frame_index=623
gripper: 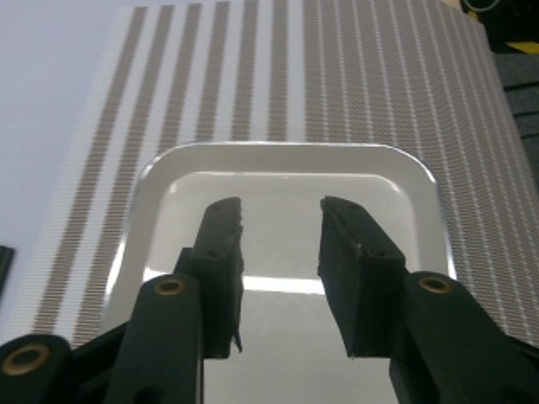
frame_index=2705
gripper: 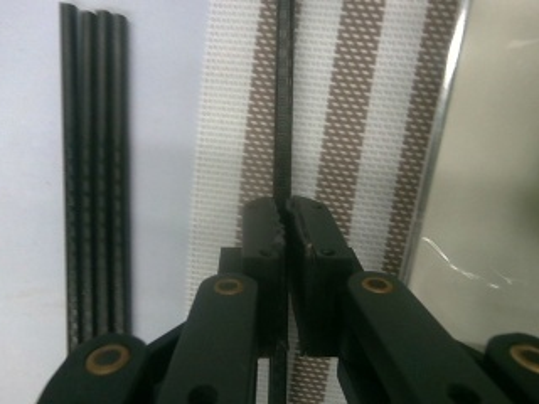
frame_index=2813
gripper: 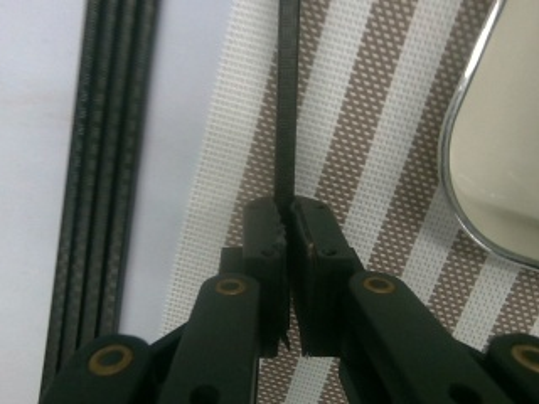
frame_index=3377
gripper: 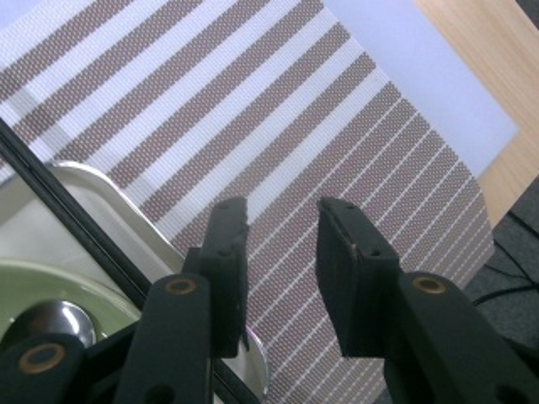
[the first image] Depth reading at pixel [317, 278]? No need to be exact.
I'd say 0.18 m.

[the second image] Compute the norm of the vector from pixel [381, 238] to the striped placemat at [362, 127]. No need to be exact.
Around 0.03 m.

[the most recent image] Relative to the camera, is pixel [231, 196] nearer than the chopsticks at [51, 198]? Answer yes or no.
No

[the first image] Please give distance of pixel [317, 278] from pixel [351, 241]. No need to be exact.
roughly 0.10 m

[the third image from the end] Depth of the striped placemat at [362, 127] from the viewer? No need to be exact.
It's 0.11 m away.

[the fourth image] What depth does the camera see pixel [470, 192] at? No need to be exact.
0.23 m from the camera.

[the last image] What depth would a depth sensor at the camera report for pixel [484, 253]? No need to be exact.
It's roughly 0.26 m from the lens.

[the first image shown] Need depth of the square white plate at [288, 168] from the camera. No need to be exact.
Maybe 0.21 m.

